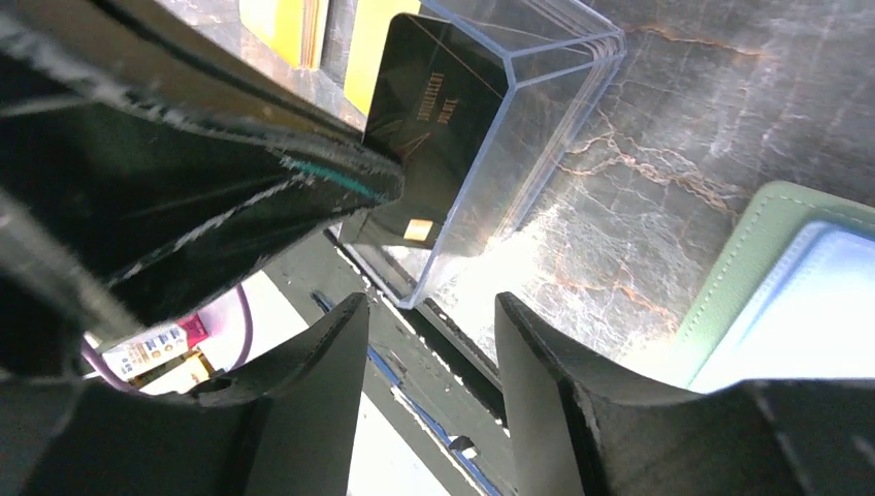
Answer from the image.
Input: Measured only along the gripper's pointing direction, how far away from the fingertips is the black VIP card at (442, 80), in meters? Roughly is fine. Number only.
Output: 0.03
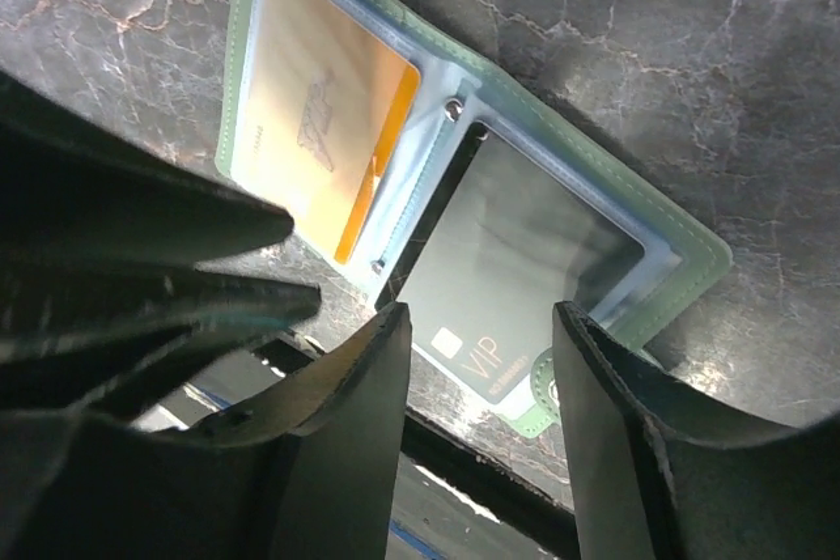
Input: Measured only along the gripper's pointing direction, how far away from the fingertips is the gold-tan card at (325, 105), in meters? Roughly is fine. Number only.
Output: 0.06
